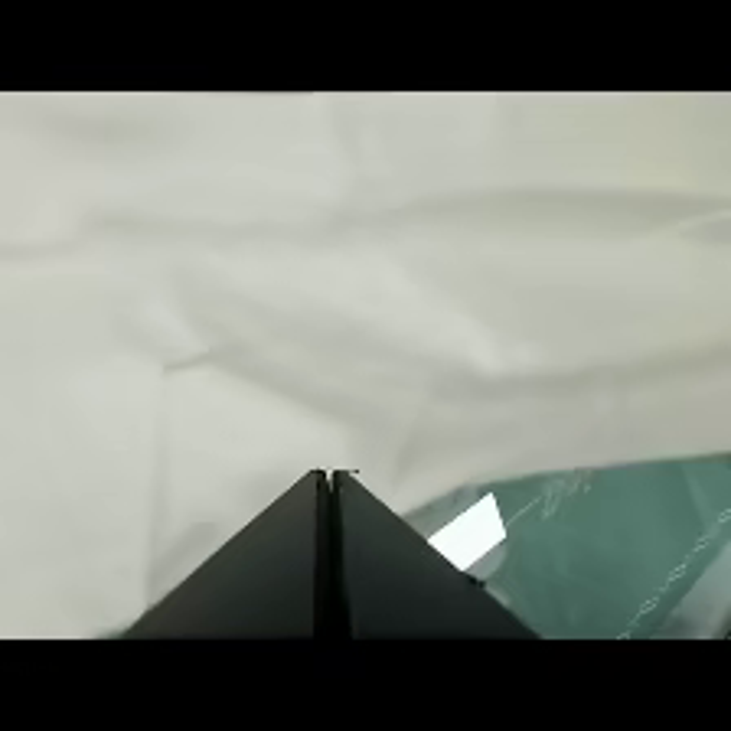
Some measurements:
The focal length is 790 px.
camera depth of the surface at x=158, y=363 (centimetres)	28.7
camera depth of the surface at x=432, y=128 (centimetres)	37.3
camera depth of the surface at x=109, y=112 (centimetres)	27.6
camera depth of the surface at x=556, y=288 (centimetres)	43.1
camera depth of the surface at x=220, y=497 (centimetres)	30.2
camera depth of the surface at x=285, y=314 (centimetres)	32.2
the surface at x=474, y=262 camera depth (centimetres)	39.1
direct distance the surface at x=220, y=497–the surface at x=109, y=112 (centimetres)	14.6
